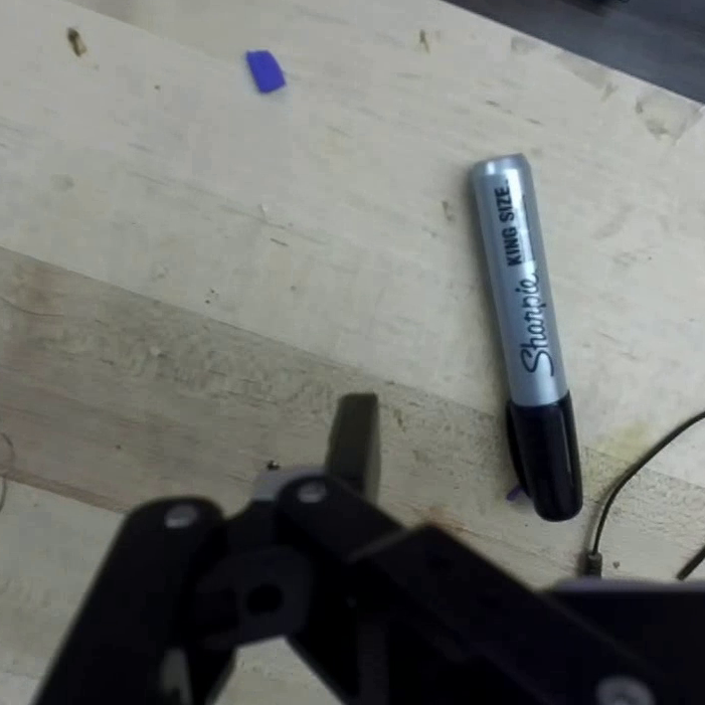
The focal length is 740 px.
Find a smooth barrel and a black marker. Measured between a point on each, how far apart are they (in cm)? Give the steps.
Smooth barrel: pixel (519, 283), depth ≈ 25.8 cm
Black marker: pixel (528, 338), depth ≈ 26.3 cm
Offset in the image plane ≈ 2.0 cm
Depth offset = 26.3 - 25.8 = 0.5 cm
Distance = √(offset in the image plane² + depth offset²) = √(2.0² + 0.5²) = 2.1 cm
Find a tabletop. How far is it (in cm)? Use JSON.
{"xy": [146, 203], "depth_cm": 27.1}
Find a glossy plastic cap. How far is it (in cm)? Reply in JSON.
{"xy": [545, 458], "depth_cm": 27.7}
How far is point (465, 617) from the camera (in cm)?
8.3
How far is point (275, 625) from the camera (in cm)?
11.6
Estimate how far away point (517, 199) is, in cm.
25.1
